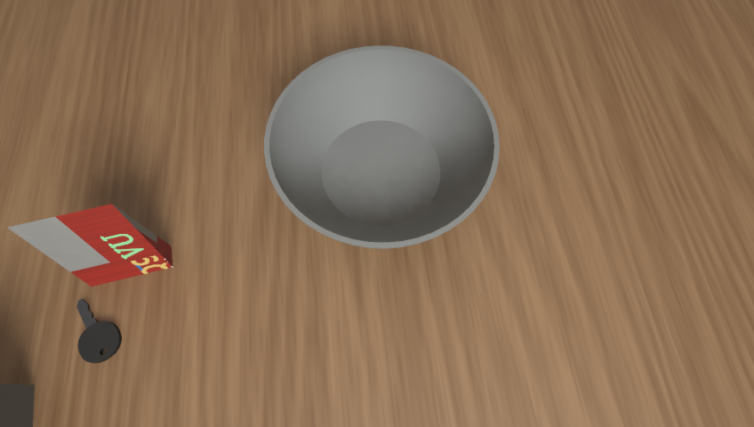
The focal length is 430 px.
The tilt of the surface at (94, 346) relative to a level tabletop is 0 degrees.
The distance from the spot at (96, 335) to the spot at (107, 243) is 6 cm.
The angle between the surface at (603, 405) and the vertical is 90 degrees.
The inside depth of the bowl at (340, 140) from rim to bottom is 4 cm.
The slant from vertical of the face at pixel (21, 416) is 0 degrees.
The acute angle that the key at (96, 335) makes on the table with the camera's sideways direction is 33 degrees.
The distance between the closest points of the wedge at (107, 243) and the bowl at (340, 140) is 8 cm.
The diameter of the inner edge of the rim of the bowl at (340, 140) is 14 cm.
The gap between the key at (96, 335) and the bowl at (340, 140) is 13 cm.
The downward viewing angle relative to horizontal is 67 degrees.
